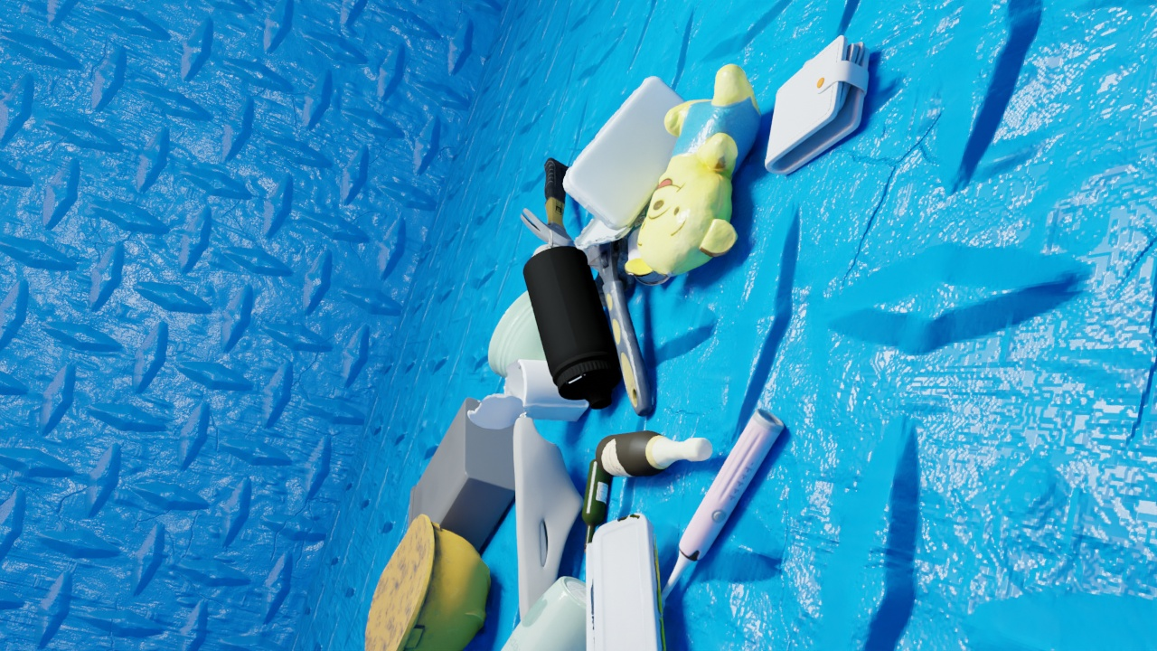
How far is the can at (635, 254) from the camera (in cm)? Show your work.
Opposite edges: (642, 209), (664, 283)
True span parallel to the image plane ~ 9.1 cm
Span in the image = sqrt((664 - 642)**2 + (283 - 209)**2) = 77 px
Focal length ~ 830 px
Distance from the camera = focal length * true span / span in the image = 830 * 9.1 / 77 = 98.1 cm
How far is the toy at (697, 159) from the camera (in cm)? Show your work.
Opposite edges: (730, 64), (674, 276)
True span parallel to the image plane ~ 23.4 cm
Span in the image = sqrt((730 - 674)**2 + (276 - 64)**2) = 219 px
Distance from the camera = focal length * true span / span in the image = 830 * 23.4 / 219 = 88.7 cm
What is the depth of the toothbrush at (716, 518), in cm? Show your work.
Opposite edges: (772, 414), (662, 596)
True span parallel to the image plane ~ 18.2 cm
Span in the image = sqrt((772 - 662)**2 + (596 - 414)**2) = 213 px
Distance from the camera = focal length * true span / span in the image = 830 * 18.2 / 213 = 70.9 cm
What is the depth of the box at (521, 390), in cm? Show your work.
Opposite edges: (467, 415), (588, 402)
True span parallel to the image plane ~ 15.3 cm
Span in the image = sqrt((588 - 467)**2 + (415 - 402)**2) = 122 px
Distance from the camera = focal length * true span / span in the image = 830 * 15.3 / 122 = 104.1 cm
